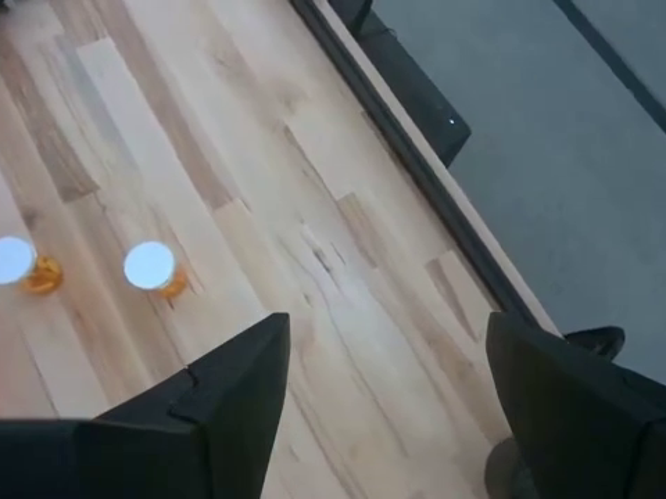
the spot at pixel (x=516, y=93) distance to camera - 1.62 m.
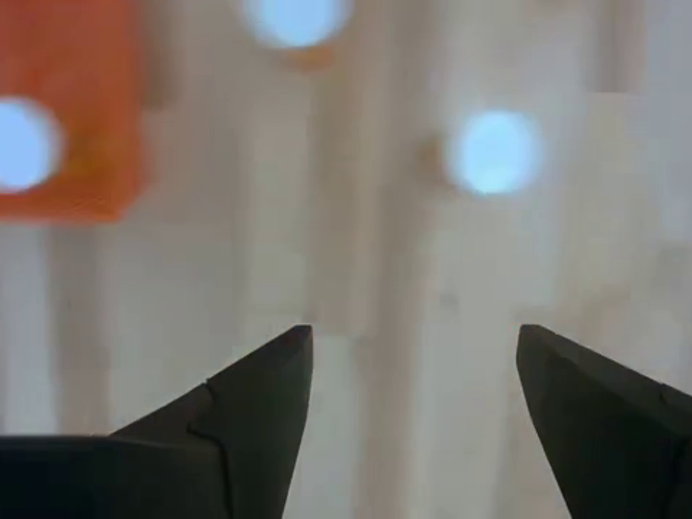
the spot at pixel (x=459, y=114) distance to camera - 0.30 m.
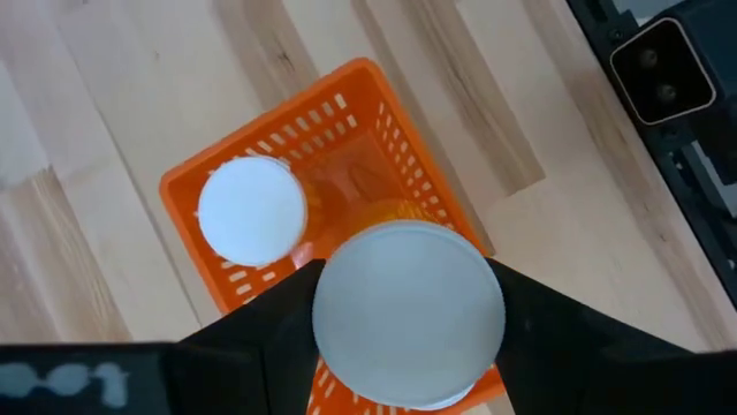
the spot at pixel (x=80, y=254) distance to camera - 0.23 m.
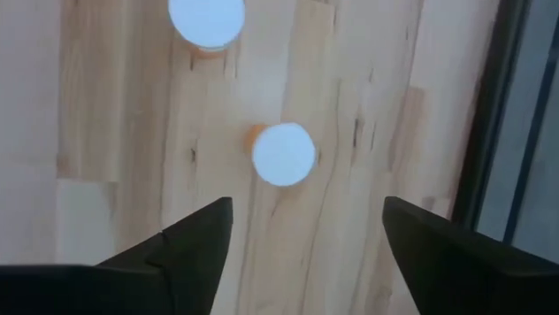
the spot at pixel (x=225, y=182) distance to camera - 0.26 m.
